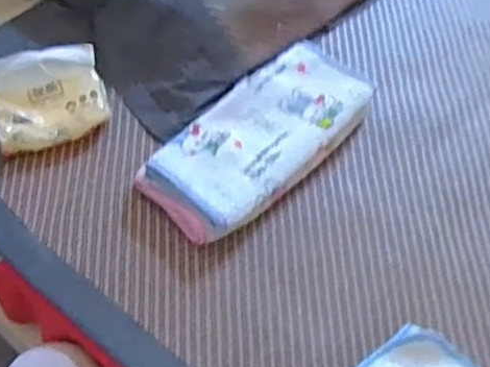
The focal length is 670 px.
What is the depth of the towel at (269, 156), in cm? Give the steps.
Edge pixels: (169, 218), (347, 70)
Actual size ≈ 24.4 cm
Size in pixels = √((347 − 169)² + (218 − 70)²) = 231 px
Depth = focal length × actual size ÷ size in pixels = 670 × 24.4 ÷ 231 = 70.8 cm
